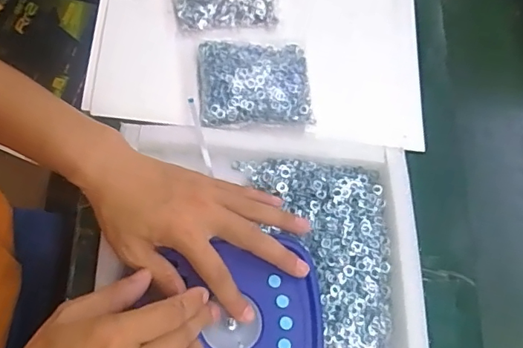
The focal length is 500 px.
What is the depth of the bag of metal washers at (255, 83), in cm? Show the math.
Edges: (198, 83), (309, 83)
Physical size: about 12.0 cm
Apparent size = 309 - 198 = 111 px
Depth = focal length * physical size / apparent size = 500 * 12.0 / 111 = 54.1 cm
